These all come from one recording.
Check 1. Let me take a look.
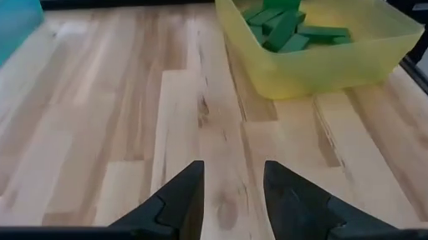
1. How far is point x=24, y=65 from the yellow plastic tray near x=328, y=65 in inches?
15.7
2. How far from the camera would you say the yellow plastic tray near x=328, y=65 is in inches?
12.1
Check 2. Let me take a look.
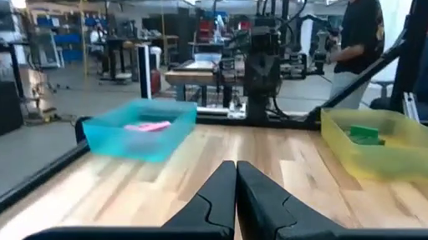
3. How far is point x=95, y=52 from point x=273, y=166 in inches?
203.4
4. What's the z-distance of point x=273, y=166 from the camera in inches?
21.0
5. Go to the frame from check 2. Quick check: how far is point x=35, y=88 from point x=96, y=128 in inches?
174.2
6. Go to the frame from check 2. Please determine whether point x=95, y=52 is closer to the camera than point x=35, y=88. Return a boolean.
False
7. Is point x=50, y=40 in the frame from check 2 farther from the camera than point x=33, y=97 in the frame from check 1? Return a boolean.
True
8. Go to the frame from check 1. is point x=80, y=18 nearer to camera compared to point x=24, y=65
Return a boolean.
False
